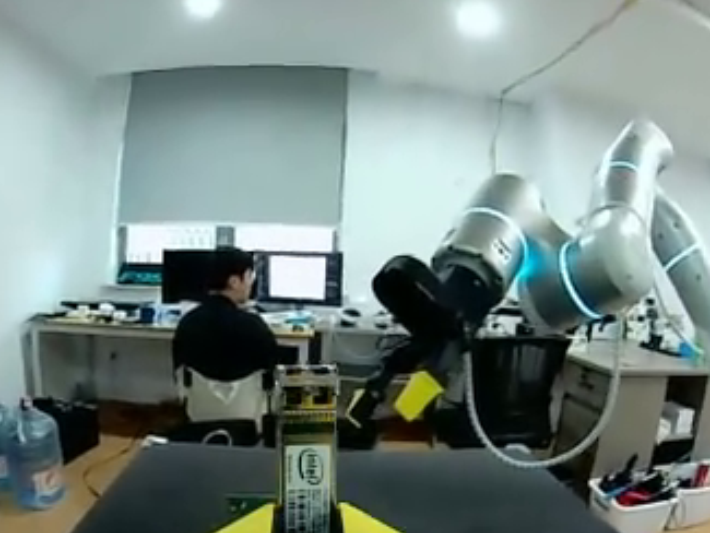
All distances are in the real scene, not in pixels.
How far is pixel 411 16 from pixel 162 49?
5.482ft

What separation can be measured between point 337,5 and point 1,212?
7.315 feet

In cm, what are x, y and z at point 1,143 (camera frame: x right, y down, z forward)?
(-197.2, -80.5, 199.9)

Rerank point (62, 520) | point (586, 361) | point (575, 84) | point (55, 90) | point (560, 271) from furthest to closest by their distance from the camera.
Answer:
point (575, 84) → point (55, 90) → point (586, 361) → point (62, 520) → point (560, 271)

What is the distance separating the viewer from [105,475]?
73.94 inches

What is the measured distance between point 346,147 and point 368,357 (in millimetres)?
1484

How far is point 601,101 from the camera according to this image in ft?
10.286

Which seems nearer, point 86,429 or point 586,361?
point 586,361

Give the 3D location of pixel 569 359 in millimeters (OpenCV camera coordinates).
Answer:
(1070, 421, 2073)

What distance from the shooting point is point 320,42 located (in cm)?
280.4

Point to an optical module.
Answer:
[306, 453]

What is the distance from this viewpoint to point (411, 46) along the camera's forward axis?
278.8cm

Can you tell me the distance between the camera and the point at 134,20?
7.467 feet

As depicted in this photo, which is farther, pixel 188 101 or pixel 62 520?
pixel 188 101

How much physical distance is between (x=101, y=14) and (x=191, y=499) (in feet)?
8.923

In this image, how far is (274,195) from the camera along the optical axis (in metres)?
3.210

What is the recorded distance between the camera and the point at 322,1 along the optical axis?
7.395 ft

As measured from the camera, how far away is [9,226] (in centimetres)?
213.8
